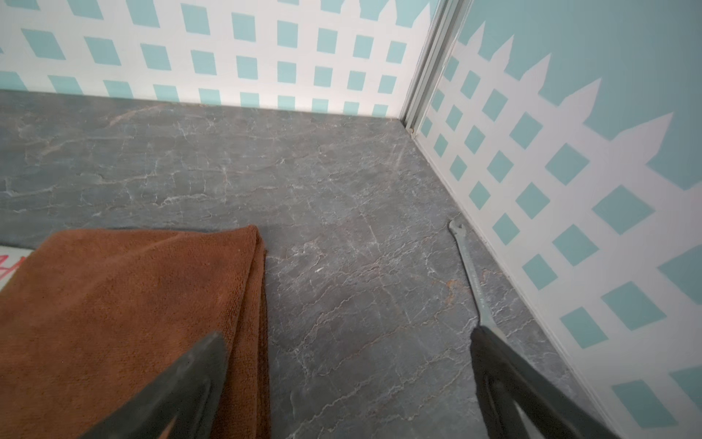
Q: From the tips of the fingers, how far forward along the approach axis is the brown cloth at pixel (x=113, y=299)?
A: 4.8 centimeters.
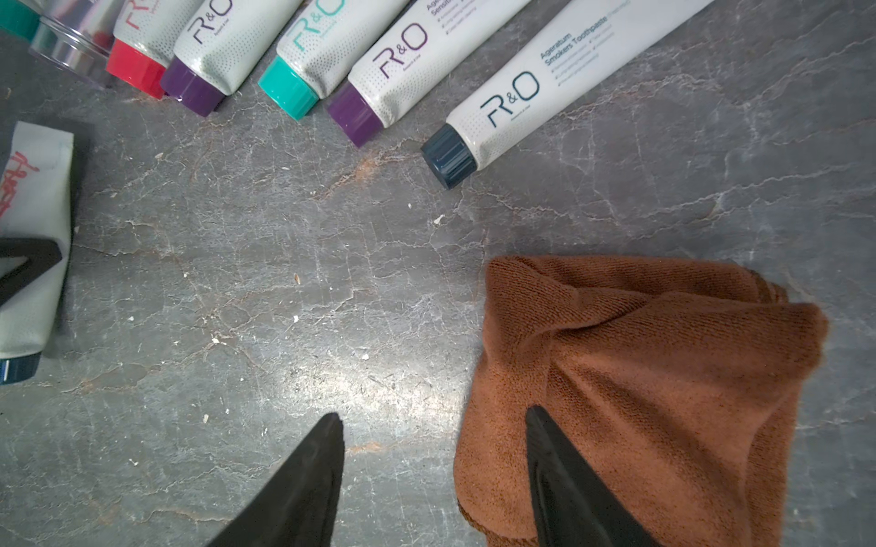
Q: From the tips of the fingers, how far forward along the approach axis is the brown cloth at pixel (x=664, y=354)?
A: 4.8 centimeters.
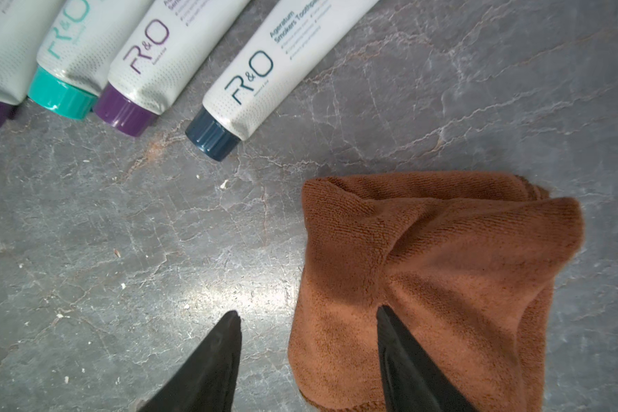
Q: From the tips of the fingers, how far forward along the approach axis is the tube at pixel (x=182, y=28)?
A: 9.7 centimeters.
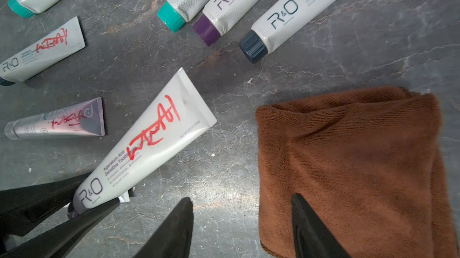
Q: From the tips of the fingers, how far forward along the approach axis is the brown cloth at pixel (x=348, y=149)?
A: 6.4 centimeters.
